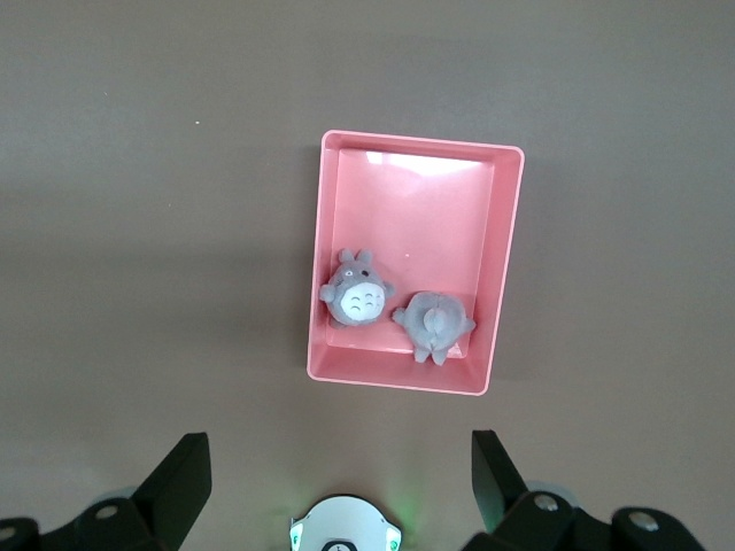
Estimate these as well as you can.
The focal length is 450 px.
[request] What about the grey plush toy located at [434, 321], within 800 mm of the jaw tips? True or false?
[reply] true
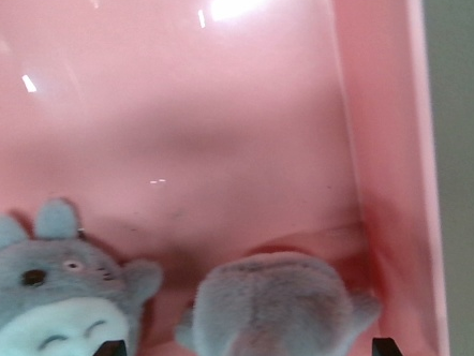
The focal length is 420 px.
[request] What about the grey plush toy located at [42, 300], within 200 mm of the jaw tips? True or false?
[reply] true
